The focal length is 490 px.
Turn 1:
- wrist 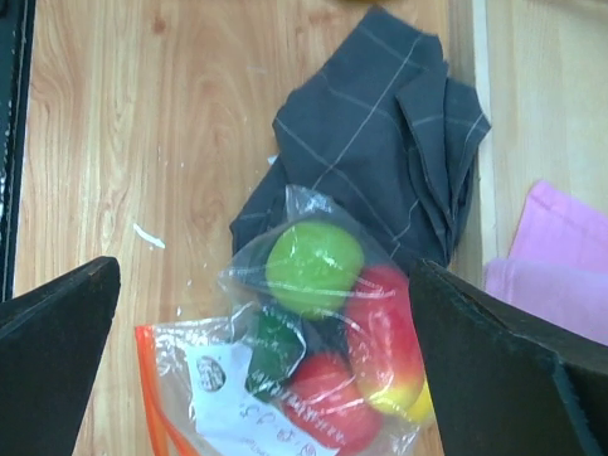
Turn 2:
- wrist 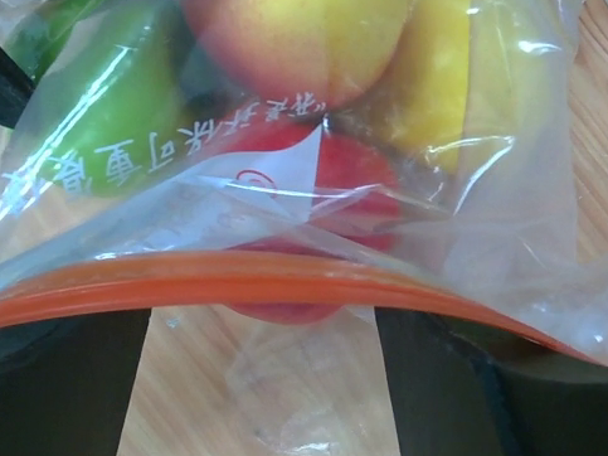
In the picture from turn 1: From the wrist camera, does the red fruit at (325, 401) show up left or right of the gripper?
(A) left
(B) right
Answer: (B) right
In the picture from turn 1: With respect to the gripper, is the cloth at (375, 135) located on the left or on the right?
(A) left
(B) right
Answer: (B) right
